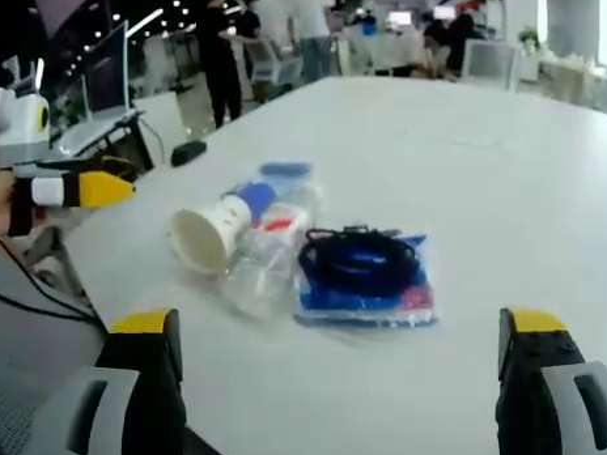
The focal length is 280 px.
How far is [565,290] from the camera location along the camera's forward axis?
184mm

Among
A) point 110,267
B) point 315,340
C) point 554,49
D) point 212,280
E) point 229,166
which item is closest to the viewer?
point 315,340

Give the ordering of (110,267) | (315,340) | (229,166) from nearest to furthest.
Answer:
(315,340), (110,267), (229,166)

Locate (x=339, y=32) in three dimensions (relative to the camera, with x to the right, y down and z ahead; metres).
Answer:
(0.406, -2.523, 2.933)

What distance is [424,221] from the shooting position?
0.32 meters

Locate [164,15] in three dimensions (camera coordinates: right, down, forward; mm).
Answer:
(-2702, -3651, 3441)

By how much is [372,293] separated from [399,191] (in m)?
0.20

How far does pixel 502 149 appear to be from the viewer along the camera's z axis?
40.7 cm

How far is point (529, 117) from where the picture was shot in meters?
0.52

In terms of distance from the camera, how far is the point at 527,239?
0.25m

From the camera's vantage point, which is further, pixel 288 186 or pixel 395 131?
pixel 395 131

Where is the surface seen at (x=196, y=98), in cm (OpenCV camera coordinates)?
(-184.2, -206.9, 403.6)

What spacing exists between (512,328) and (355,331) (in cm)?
16.8

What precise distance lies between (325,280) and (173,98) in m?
2.10

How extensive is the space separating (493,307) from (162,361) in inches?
10.14

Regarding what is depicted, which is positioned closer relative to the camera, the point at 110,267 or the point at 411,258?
the point at 411,258

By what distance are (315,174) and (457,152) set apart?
25.7 cm

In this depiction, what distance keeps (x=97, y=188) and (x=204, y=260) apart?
0.14 metres

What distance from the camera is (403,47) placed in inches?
79.94

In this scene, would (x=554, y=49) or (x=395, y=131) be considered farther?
(x=554, y=49)

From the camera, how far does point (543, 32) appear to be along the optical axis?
2.48 metres

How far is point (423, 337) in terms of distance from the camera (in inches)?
8.21

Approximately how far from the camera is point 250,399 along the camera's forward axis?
196 mm
